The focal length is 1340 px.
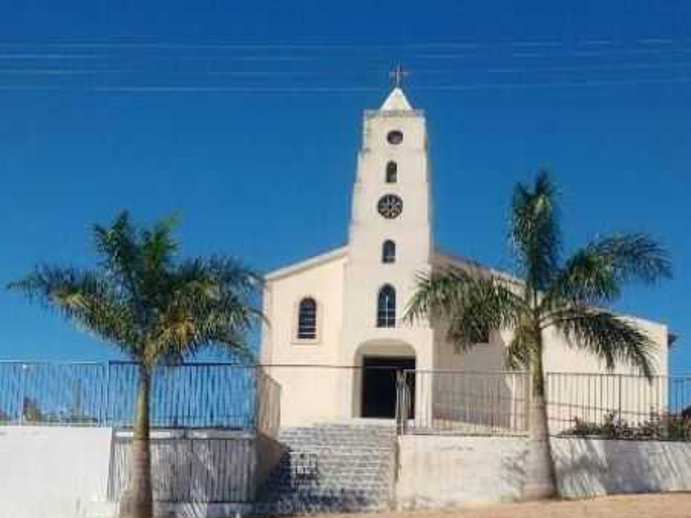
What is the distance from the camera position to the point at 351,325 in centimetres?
3396

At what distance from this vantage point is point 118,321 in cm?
2343

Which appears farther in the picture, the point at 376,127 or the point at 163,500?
the point at 376,127

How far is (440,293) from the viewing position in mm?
24278

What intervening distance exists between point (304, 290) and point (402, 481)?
1169 cm

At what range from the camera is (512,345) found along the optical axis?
24228 mm

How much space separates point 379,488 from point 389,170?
11902 mm

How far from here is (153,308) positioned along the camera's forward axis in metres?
23.6

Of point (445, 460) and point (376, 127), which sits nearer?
point (445, 460)

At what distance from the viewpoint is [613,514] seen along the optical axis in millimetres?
21532

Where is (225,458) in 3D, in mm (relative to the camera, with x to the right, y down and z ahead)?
(-2179, 3650, 24611)

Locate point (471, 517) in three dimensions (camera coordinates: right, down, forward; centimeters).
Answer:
(204, 418, 2169)

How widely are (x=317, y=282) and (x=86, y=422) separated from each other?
11632 mm

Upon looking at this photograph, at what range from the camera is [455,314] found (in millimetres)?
24259

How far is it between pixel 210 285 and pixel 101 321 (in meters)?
1.99

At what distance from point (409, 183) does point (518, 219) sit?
11.2m

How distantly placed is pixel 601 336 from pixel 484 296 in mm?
2224

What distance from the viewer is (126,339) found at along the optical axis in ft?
77.2

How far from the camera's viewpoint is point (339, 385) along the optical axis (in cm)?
3337

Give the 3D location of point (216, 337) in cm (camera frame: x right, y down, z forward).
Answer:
(-223, 137, 2340)

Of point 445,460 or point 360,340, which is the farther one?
point 360,340
